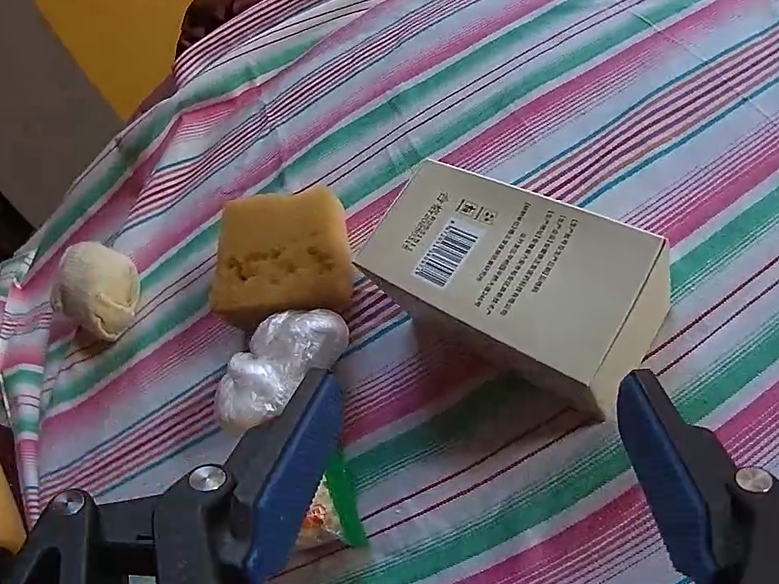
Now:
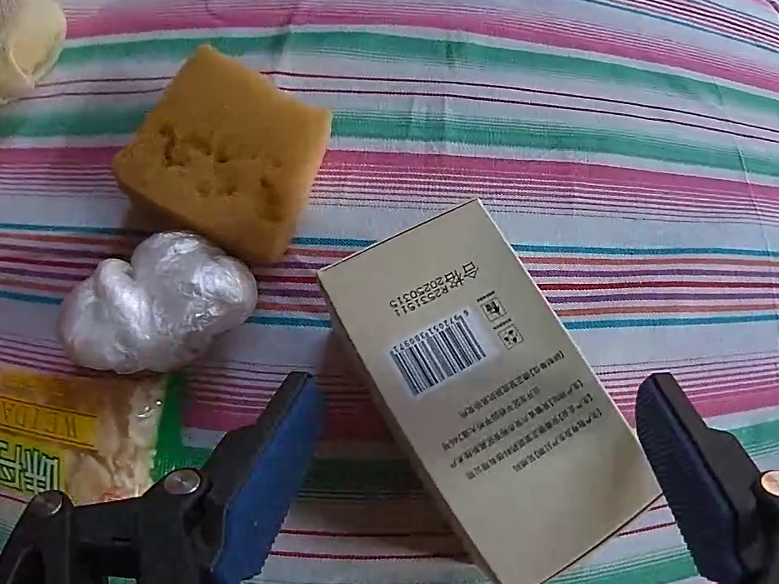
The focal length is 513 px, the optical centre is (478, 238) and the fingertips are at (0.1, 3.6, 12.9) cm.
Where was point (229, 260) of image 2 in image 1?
[314, 310]
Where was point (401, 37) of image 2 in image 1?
[356, 120]
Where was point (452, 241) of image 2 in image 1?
[425, 190]
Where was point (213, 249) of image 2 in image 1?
[301, 311]
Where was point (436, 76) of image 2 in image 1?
[394, 126]
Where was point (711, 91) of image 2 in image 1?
out of view
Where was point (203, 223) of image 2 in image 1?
[286, 300]
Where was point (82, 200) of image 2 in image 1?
[206, 354]
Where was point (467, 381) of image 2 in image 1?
[473, 258]
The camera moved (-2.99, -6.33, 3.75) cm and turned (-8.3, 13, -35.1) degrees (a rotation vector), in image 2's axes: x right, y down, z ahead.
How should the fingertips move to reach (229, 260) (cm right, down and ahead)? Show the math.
In image 1: (314, 310)
Lens distortion: large, but it mostly cancels out here
Corrected for the turn = (314, 310) rotated by (8.3, -13, 35.1) degrees = (189, 86)
Shift in y = 86 - 260 = -174 px
Pixels from centre = 86 - 238 = -152 px
Depth = (focal length * move down - pixels from centre * move ahead) / shift = (513 * (-6.33) - (-152) * 3.75) / (-174) = (-3247.29 - (-570)) / (-174) = -2677.29 / (-174) = 15.4 cm
Right of the camera ~ -8.2 cm
Down from the camera ~ 0.7 cm
Offset = (right, down, depth) - fingertips = (-8.2, 0.7, 15.4) - (0.1, 3.6, 12.9) = (-8.3, -2.9, 2.5) cm
Between the fingers? no
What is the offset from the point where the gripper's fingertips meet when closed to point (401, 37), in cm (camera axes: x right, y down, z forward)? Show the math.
In image 1: (356, 120)
Lens distortion: small
Corrected for the turn = (356, 120) rotated by (8.3, -13, 35.1) degrees = (350, -61)
Shift in y = -61 - 37 = -98 px
Pixels from centre = -61 - 238 = -299 px
Depth = (focal length * move down - pixels from centre * move ahead) / shift = (513 * (-6.33) - (-299) * 3.75) / (-98) = (-3247.29 - (-1121.25)) / (-98) = -2126.04 / (-98) = 21.7 cm
Right of the camera ~ -3.5 cm
Down from the camera ~ -9.1 cm
Offset = (right, down, depth) - fingertips = (-3.5, -9.1, 21.7) - (0.1, 3.6, 12.9) = (-3.6, -12.7, 8.8) cm
Between the fingers? no
